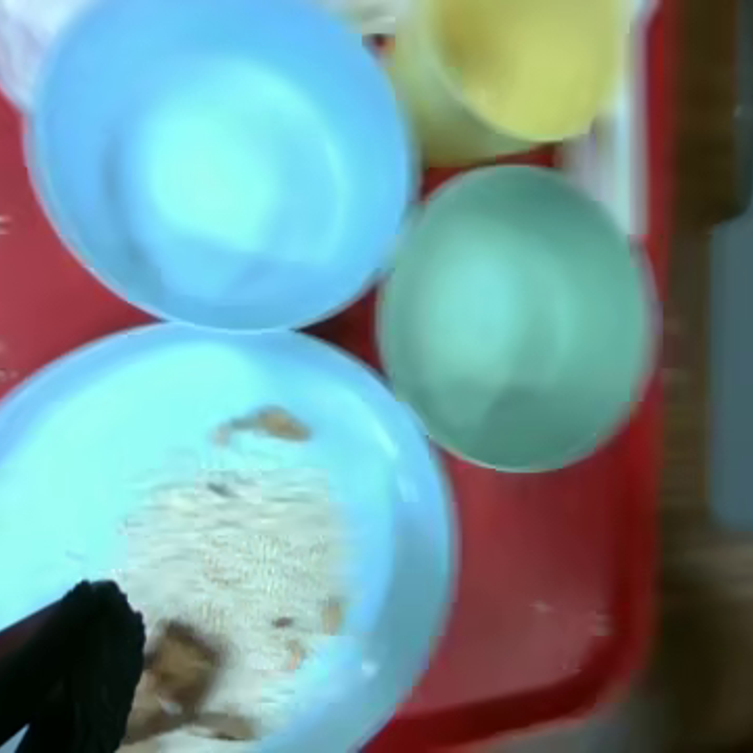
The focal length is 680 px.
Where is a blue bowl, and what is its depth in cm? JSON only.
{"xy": [222, 160], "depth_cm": 26.1}
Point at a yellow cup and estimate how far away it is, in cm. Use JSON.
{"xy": [500, 63], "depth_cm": 29.2}
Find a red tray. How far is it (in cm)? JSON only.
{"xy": [542, 647], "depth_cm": 33.2}
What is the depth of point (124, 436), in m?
0.249
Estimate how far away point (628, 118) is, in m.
0.330
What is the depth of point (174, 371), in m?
0.255
